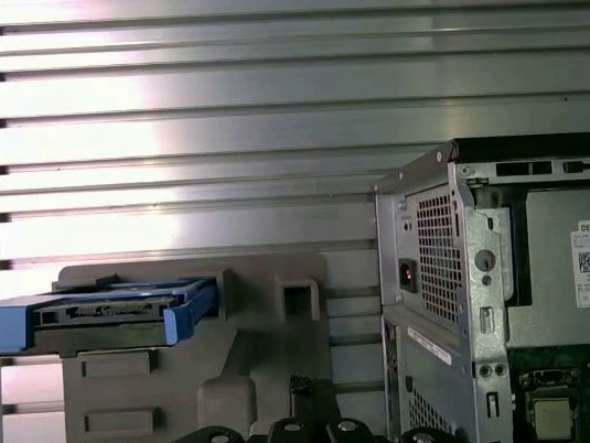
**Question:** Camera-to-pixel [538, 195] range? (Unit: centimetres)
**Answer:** 21.4 centimetres.

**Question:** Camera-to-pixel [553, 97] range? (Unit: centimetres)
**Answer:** 38.4 centimetres.

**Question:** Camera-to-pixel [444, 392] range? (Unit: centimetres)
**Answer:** 22.9 centimetres.

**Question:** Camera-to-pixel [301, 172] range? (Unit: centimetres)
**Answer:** 37.1 centimetres.

